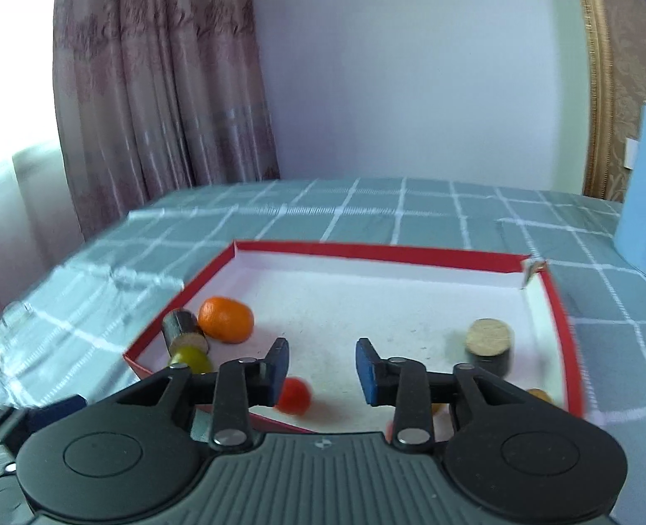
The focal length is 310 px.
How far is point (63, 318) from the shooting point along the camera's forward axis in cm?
29.5

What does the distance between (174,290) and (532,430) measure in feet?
1.14

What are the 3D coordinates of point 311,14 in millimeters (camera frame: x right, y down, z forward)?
(-41, -927, 894)

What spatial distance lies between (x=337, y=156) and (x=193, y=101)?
581 millimetres

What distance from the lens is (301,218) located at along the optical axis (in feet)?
1.48

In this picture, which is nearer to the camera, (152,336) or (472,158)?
(152,336)

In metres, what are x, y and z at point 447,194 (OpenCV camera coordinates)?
(0.207, -0.114, 0.485)

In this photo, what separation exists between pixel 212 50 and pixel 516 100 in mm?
1076

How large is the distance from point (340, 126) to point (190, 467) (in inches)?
46.91

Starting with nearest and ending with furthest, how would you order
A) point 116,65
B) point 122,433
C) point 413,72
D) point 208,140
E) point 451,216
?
point 122,433, point 451,216, point 116,65, point 413,72, point 208,140

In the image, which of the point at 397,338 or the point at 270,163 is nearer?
the point at 397,338

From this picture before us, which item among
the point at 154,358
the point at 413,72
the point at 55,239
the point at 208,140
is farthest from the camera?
the point at 208,140

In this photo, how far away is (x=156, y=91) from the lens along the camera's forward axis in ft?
2.48

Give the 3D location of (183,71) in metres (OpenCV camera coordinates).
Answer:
(-0.456, -0.632, 0.812)

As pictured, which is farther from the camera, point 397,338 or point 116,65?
point 116,65

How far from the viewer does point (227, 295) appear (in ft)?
0.99

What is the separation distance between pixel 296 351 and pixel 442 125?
37.34 inches

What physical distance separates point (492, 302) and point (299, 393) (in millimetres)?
184

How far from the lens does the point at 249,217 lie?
1.559 feet

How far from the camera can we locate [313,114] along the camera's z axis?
1.13m

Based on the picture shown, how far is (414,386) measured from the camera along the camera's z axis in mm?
76

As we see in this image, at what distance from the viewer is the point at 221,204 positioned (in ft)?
1.81

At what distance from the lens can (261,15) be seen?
3.187 feet
